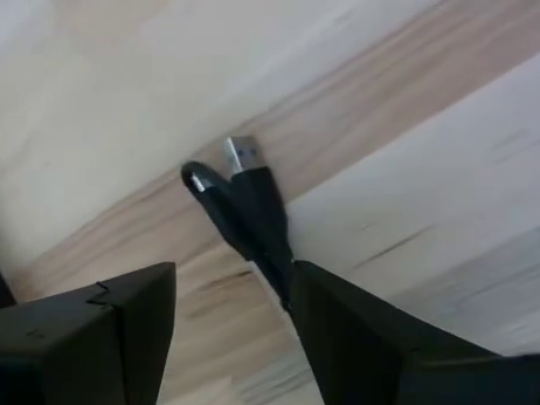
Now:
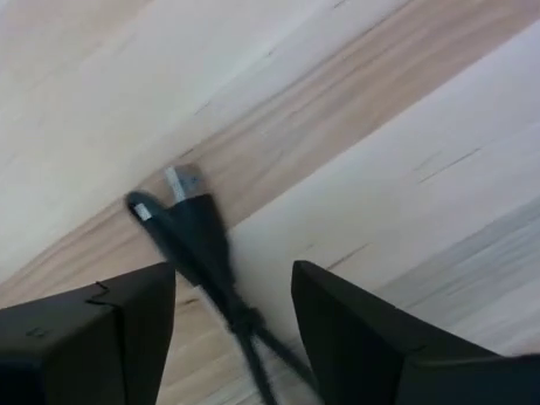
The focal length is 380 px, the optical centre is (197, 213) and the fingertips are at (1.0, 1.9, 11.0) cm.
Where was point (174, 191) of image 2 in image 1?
[232, 162]
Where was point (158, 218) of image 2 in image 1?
[213, 190]
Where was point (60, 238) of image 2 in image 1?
[113, 204]
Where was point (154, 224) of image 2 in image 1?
[209, 196]
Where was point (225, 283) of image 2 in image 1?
[280, 259]
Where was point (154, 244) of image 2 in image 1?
[208, 216]
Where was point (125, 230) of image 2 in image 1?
[180, 199]
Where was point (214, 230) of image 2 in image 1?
[272, 202]
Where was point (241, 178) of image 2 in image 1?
[301, 152]
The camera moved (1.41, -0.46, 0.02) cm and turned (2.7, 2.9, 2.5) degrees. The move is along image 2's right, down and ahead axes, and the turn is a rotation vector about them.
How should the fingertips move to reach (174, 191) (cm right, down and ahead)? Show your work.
In image 1: (232, 162)
Lens distortion: small
Corrected for the turn = (232, 162) rotated by (-2.7, -2.9, -2.5) degrees = (211, 179)
Parallax in x = 211 - 174 = 37 px
Pixels from centre = 211 - 197 = 14 px
Depth = (focal length × move right - pixels from centre × move ahead) / parallax = (380 × 1.41 - 14 × 0.02) / 37 = (535.8 - 0.28) / 37 = 535.52 / 37 = 14.5 cm
Right of the camera = (x - centre x) × depth / focal length = (174 - 197) × 14.5 / 380 = -0.9 cm
Down from the camera = (y - centre y) × depth / focal length = (191 - 213) × 14.5 / 380 = -0.8 cm
Offset = (right, down, depth) - fingertips = (-0.9, -0.8, 14.5) - (1.0, 1.9, 11.0) = (-1.9, -2.7, 3.5) cm
Between the fingers? no
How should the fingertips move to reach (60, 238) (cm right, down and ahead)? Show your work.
In image 1: (113, 204)
Lens distortion: small
Corrected for the turn = (113, 204) rotated by (-2.7, -2.9, -2.5) degrees = (93, 226)
Parallax in x = 93 - 60 = 33 px
Pixels from centre = 93 - 197 = -104 px
Depth = (focal length × move right - pixels from centre × move ahead) / parallax = (380 × 1.41 - (-104) × 0.02) / 33 = (535.8 - (-2.08)) / 33 = 537.88 / 33 = 16.3 cm
Right of the camera = (x - centre x) × depth / focal length = (60 - 197) × 16.3 / 380 = -5.9 cm
Down from the camera = (y - centre y) × depth / focal length = (238 - 213) × 16.3 / 380 = 1.1 cm
Offset = (right, down, depth) - fingertips = (-5.9, 1.1, 16.3) - (1.0, 1.9, 11.0) = (-6.9, -0.8, 5.3) cm
Between the fingers? no
